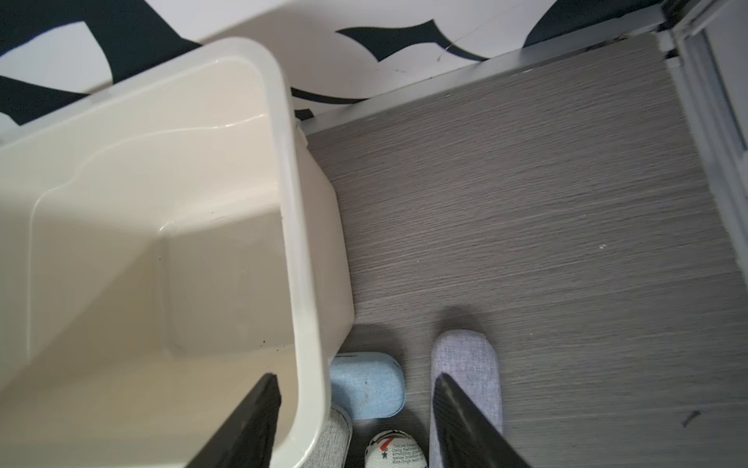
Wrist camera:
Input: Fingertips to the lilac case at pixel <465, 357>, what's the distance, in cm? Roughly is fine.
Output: 18cm.
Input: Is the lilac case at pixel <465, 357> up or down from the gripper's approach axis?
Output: Down.
